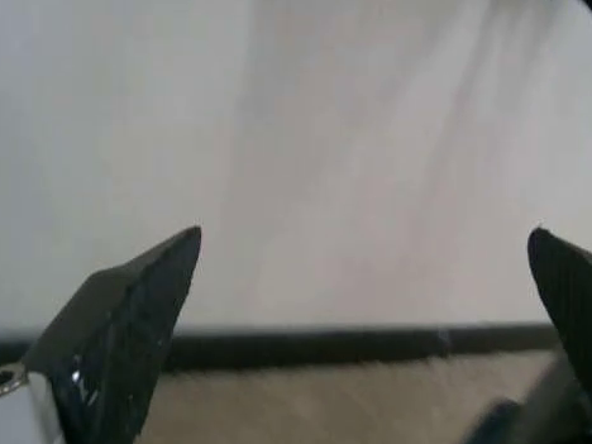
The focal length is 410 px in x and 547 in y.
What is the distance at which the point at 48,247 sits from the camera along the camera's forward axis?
13.71 inches

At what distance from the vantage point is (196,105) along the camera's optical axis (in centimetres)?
31.1

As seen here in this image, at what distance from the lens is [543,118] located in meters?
0.403

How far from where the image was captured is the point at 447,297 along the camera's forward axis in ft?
1.761

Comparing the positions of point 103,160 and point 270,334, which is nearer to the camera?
point 103,160

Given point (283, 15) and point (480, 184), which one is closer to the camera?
point (283, 15)

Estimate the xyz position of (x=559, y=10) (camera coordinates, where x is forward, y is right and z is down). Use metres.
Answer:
(0.343, 0.233, -0.140)

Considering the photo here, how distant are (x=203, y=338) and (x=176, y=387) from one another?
0.056 m

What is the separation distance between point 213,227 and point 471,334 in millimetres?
427

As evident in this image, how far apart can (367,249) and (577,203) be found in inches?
11.51

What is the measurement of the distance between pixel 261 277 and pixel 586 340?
354 mm

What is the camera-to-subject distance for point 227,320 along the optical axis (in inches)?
17.93

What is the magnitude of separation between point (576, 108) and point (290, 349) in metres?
0.382

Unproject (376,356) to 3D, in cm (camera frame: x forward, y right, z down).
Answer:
(56.0, 11.4, 14.1)

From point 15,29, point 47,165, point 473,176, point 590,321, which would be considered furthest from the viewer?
point 473,176

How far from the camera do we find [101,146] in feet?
1.024

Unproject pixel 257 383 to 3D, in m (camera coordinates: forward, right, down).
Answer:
(0.502, -0.046, 0.149)

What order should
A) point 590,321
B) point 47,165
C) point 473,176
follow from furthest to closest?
1. point 473,176
2. point 47,165
3. point 590,321

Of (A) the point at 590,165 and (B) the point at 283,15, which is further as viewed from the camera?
(A) the point at 590,165

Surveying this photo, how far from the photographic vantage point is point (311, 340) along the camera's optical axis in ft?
1.695

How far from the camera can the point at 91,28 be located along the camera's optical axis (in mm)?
270

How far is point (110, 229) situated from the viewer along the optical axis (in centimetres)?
35.2

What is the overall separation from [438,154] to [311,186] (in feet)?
0.426
